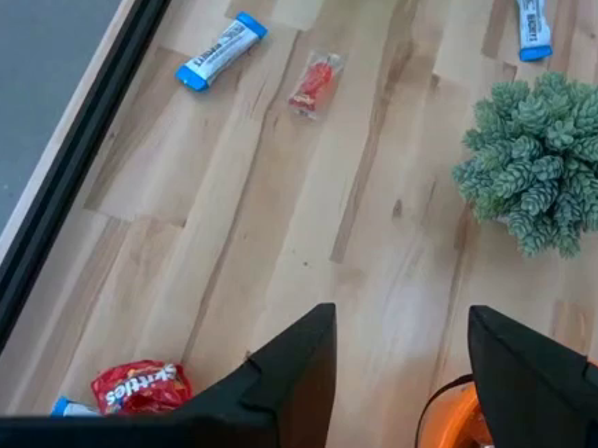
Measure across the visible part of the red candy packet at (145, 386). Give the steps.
Real size ≈ 7.3 cm
Edge pixels: (92, 389), (189, 385)
Size in pixels = sqrt((189 - 92)^2 + (389 - 385)^2) = 97 px
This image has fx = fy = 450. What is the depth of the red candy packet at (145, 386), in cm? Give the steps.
Depth = focal length * real size / size in pixels = 450 * 7.3 / 97 = 33.9 cm
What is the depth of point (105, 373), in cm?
34.9
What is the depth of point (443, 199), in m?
0.434
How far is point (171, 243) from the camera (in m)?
0.389
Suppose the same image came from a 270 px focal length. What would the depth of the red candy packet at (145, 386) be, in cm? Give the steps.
Depth = focal length * real size / size in pixels = 270 * 7.3 / 97 = 20.3 cm
